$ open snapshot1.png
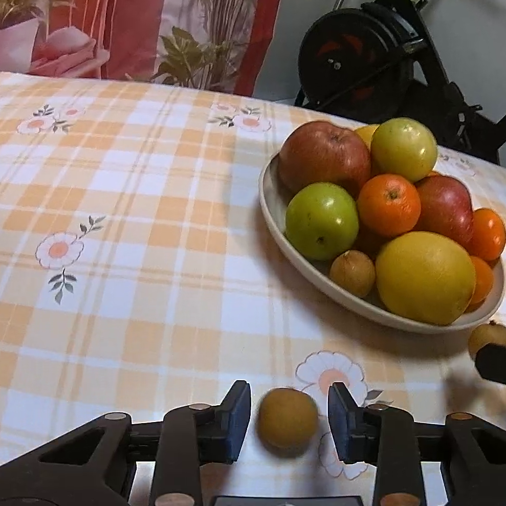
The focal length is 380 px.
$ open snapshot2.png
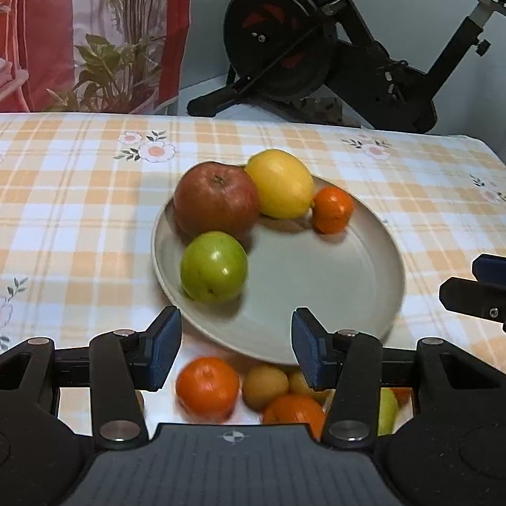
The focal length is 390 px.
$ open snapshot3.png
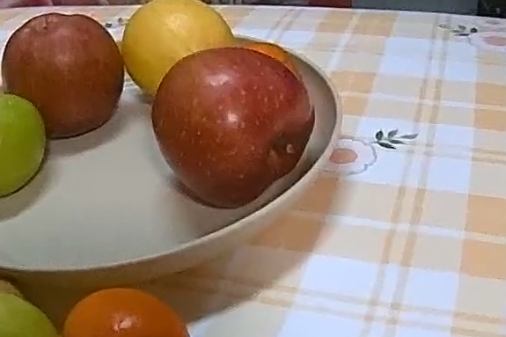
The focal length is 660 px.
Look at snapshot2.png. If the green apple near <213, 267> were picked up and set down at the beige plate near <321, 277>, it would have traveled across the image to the right.
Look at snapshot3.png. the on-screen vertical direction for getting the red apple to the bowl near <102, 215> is down
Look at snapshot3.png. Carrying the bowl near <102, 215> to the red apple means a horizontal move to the right in the frame.
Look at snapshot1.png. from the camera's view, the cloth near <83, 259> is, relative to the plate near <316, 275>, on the left.
